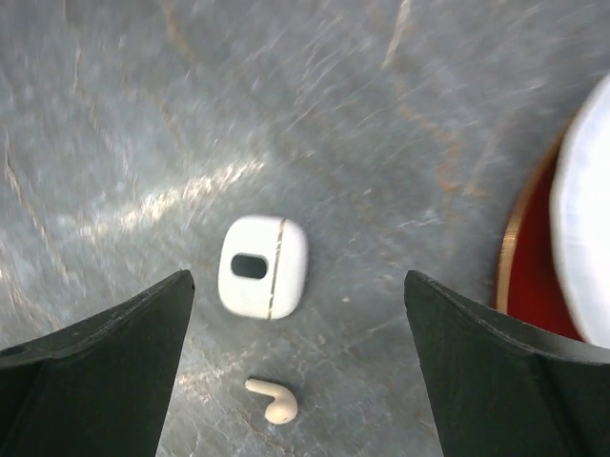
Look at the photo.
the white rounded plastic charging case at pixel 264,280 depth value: 18.7 centimeters
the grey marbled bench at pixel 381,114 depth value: 21.7 centimeters
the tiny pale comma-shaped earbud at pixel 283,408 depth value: 19.7 centimeters
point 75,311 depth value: 20.8 centimeters
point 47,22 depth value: 21.7 centimeters
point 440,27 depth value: 22.0 centimeters
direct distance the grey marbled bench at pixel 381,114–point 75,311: 20.8 centimeters
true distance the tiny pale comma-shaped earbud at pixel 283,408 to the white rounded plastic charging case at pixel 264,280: 7.1 centimeters
